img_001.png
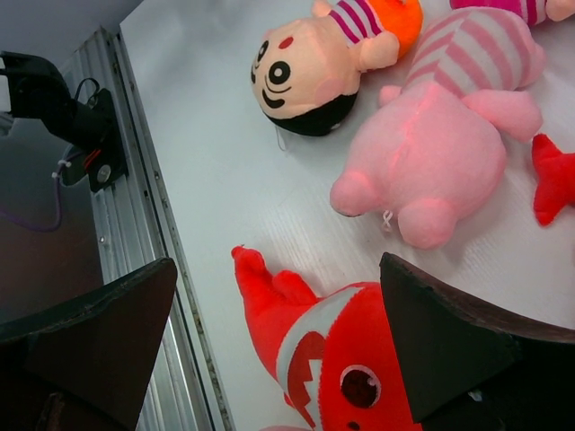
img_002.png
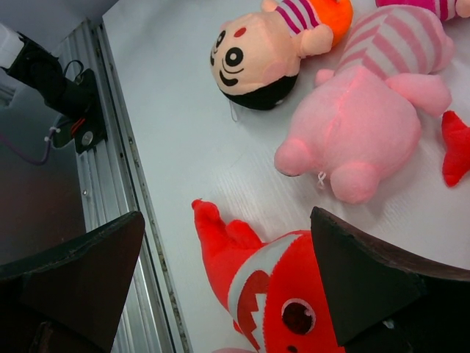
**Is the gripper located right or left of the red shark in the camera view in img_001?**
left

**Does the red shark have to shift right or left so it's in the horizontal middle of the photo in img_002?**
left

